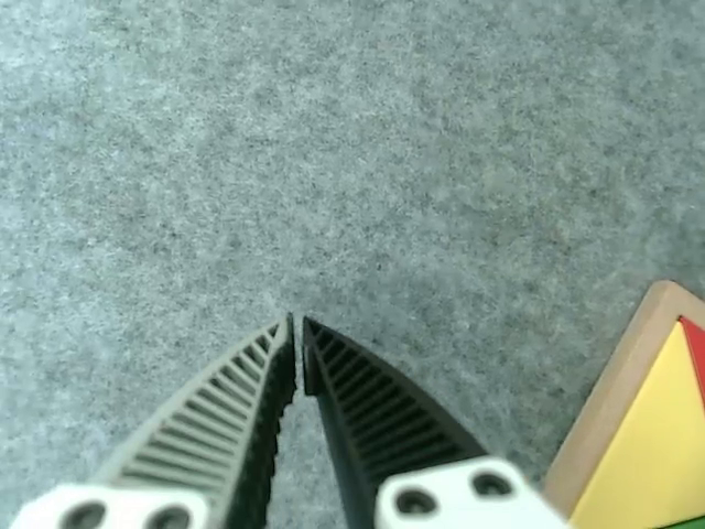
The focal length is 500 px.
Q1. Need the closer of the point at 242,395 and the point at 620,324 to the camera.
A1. point at 242,395

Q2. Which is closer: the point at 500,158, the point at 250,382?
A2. point at 250,382

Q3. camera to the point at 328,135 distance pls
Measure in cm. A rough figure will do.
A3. 19

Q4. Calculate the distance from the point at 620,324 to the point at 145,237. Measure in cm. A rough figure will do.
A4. 18

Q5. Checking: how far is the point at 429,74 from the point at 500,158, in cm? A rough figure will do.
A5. 4

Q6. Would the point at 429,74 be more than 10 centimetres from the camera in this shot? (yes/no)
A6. Yes

